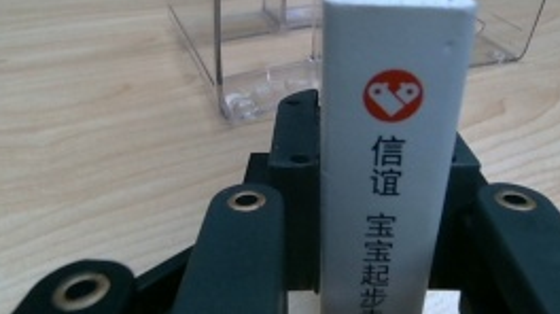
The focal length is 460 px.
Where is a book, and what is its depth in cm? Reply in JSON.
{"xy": [399, 11], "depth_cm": 5.6}
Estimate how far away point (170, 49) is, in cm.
33.7
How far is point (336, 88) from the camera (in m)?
0.06
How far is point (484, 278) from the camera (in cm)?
7.3
